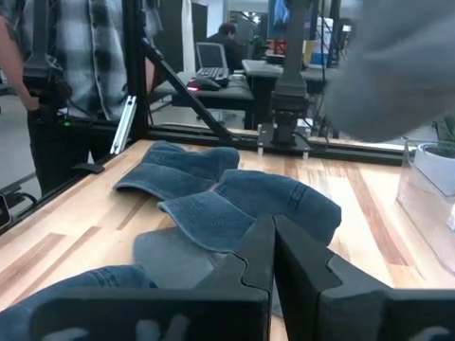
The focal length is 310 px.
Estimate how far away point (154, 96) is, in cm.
79.8
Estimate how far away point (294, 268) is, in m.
0.076
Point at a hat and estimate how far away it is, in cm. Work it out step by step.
Pixel: (213, 214)
Edge pixels: (168, 214), (334, 203)
Size in pixels = √((334 - 168)² + (214 - 203)²) = 166 px
Real size ≈ 19.0 cm
Distance from the camera = focal length × real size / size in pixels = 310 × 19.0 / 166 = 35.5 cm
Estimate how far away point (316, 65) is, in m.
1.414
